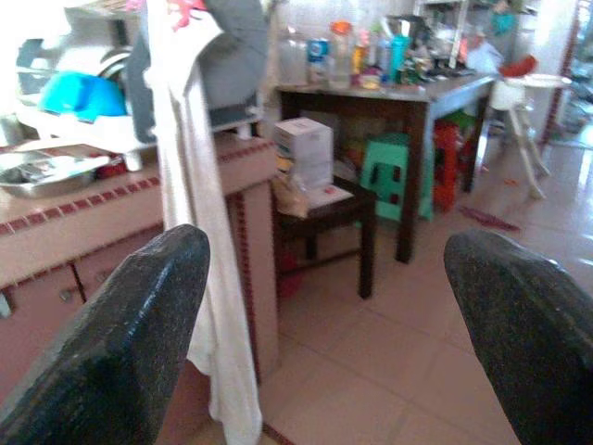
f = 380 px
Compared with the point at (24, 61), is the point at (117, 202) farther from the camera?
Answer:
No.
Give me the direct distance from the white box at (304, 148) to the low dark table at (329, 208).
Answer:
Approximately 7.9in.
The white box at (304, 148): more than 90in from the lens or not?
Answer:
No.
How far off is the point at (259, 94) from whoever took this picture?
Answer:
Approximately 28.8in.
